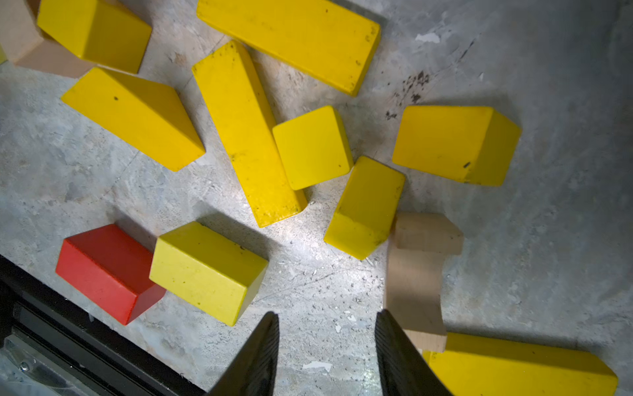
Looking through the camera, the yellow block at column 135, row 106 is about 11.3 centimetres away.
The real-world length of the short yellow brick at column 359, row 228 comes to approximately 5.0 centimetres.
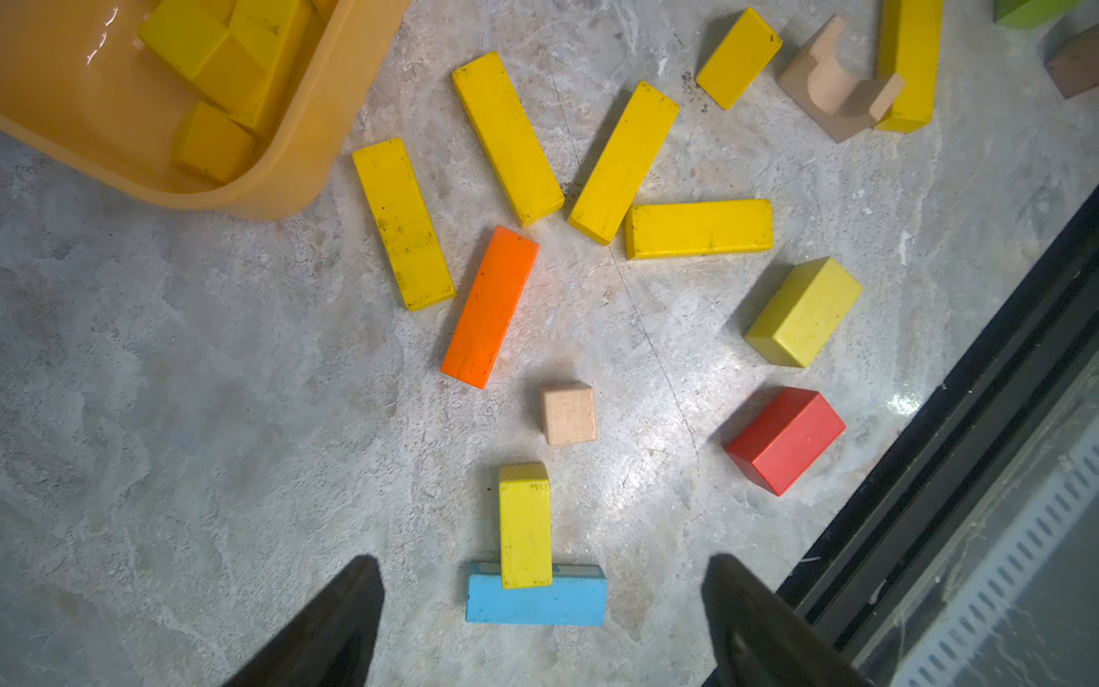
Looking through the camera, the yellow brick at column 650, row 113 is about 23.3 centimetres away.
The real-world length of the yellow brick at column 650, row 113 comes to approximately 9.2 centimetres.
